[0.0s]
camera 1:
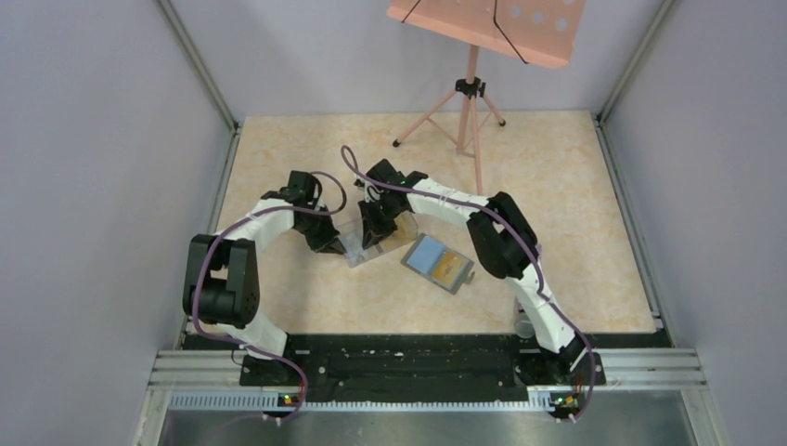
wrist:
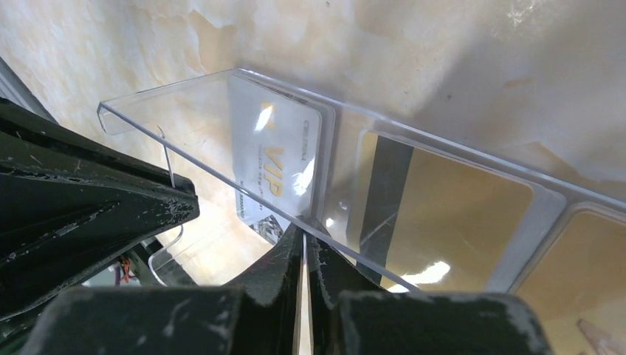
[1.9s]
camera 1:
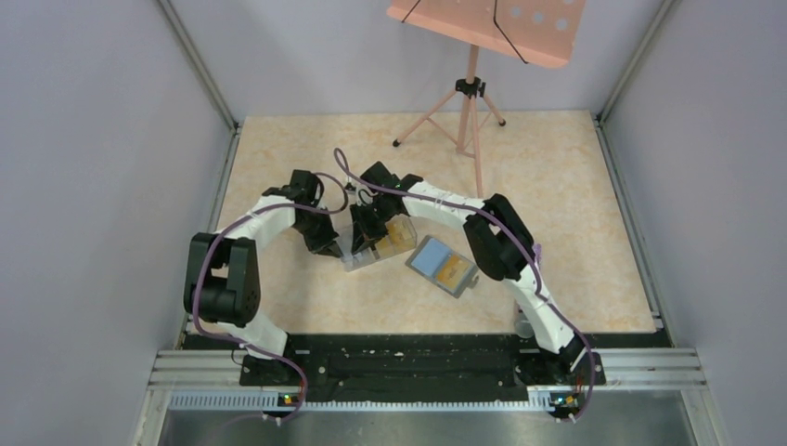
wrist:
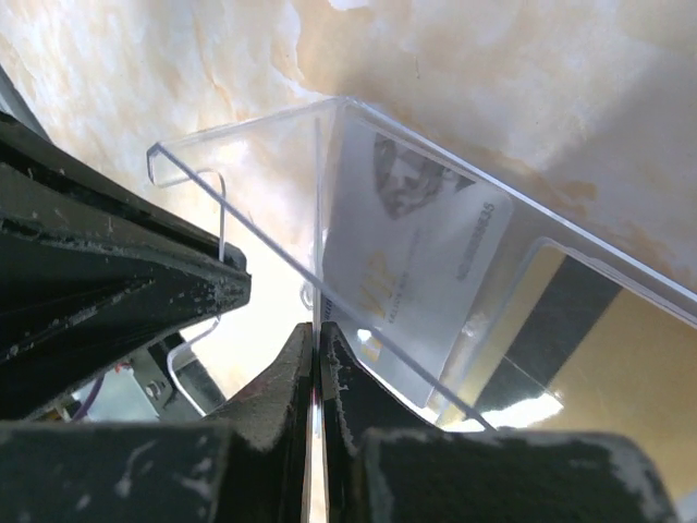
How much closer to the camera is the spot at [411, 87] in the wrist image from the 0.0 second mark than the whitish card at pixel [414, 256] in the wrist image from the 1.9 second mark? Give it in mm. 37
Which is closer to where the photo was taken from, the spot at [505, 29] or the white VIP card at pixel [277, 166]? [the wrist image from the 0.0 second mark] spot at [505, 29]
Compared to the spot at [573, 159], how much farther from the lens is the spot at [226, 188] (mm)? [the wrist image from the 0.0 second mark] 115
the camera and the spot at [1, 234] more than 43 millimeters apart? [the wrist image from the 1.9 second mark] Yep
